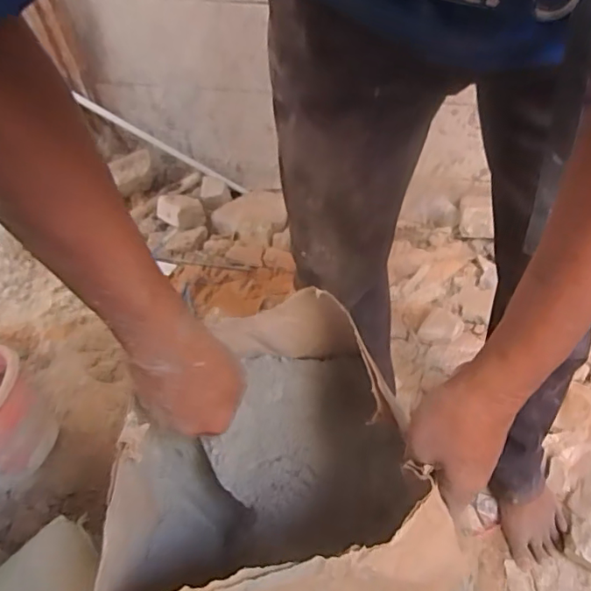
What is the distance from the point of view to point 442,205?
4.507 feet

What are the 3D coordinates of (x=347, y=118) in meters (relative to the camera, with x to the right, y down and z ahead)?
(0.052, -0.168, 0.530)

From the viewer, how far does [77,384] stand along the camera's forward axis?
43.68 inches

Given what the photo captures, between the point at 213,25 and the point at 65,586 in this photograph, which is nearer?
the point at 65,586

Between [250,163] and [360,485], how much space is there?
1159 millimetres

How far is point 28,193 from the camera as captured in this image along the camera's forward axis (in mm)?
336

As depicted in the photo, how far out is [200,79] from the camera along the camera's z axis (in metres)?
1.36

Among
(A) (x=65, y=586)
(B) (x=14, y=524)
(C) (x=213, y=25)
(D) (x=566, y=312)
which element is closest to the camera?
(D) (x=566, y=312)

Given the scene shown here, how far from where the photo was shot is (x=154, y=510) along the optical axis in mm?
488

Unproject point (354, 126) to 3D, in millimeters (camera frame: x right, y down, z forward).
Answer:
(60, -162, 533)

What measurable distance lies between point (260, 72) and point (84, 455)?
35.79 inches

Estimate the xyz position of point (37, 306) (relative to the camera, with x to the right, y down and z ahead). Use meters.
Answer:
(-0.620, 0.035, 1.404)

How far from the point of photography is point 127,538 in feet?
1.41

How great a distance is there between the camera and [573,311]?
32.4 centimetres

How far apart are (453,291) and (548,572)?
2.106 ft

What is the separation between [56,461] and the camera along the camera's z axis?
37.29 inches

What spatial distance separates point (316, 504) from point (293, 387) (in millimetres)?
123

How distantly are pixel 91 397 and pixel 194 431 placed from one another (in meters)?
0.69

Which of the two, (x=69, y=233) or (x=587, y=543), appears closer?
(x=69, y=233)

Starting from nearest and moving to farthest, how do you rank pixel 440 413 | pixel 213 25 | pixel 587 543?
1. pixel 440 413
2. pixel 587 543
3. pixel 213 25

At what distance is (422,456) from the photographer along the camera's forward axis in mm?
369

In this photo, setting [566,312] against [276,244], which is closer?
[566,312]

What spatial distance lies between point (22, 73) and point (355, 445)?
39.2cm
